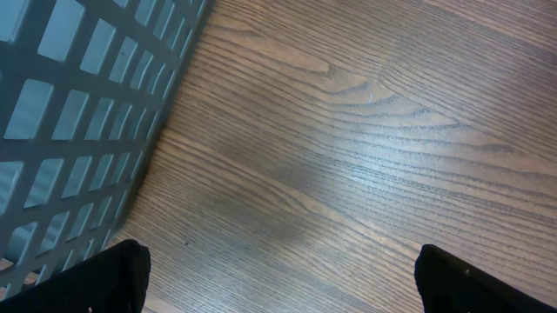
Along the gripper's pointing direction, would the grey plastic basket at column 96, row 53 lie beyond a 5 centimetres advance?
Yes

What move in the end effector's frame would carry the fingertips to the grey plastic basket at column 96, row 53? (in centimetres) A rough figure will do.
left: 9 / up: 6 / forward: 7

